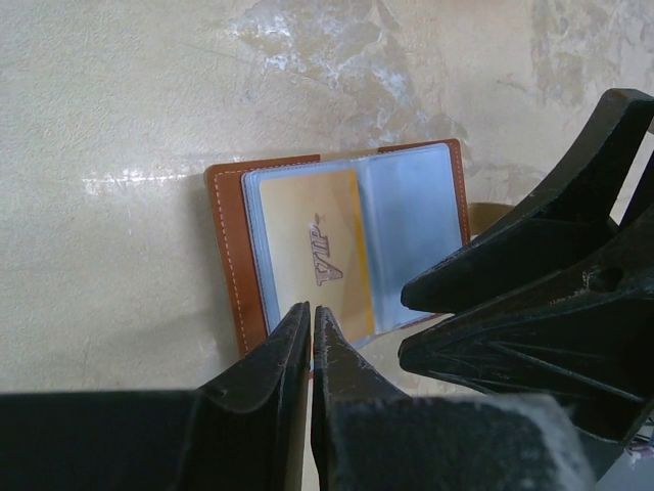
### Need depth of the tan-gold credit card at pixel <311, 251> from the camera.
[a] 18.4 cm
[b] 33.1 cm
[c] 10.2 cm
[a] 18.4 cm

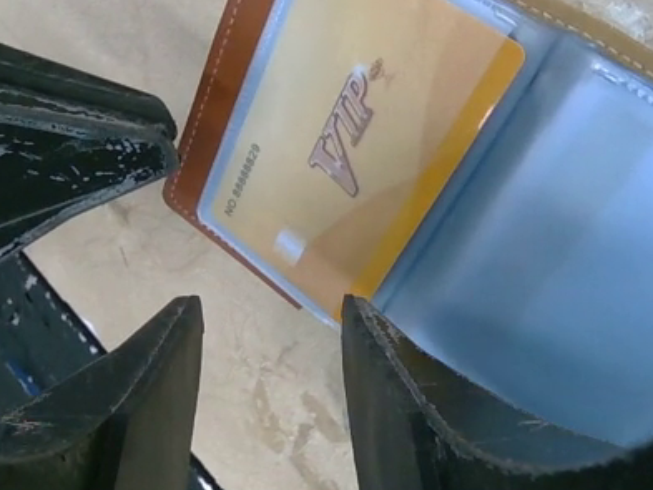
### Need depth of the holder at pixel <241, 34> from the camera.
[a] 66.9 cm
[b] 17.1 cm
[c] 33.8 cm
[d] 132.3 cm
[b] 17.1 cm

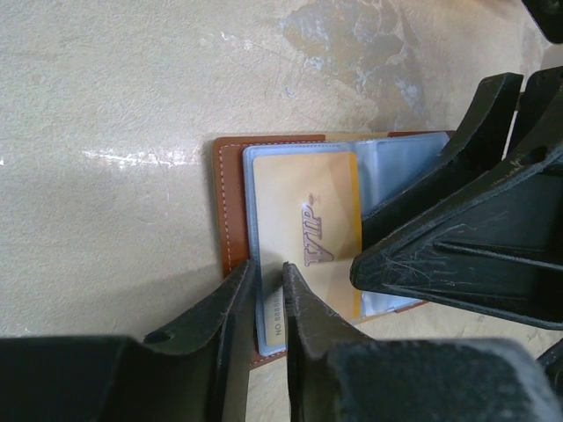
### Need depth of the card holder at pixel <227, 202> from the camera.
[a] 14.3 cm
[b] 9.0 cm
[a] 14.3 cm

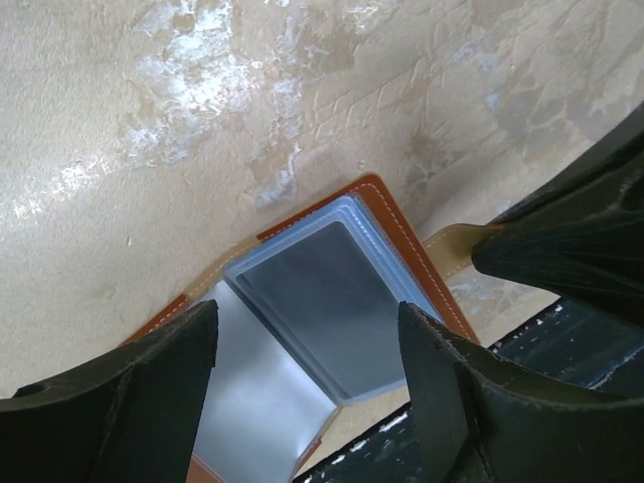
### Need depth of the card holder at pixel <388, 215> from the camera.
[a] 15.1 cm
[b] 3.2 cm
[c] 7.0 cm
[a] 15.1 cm

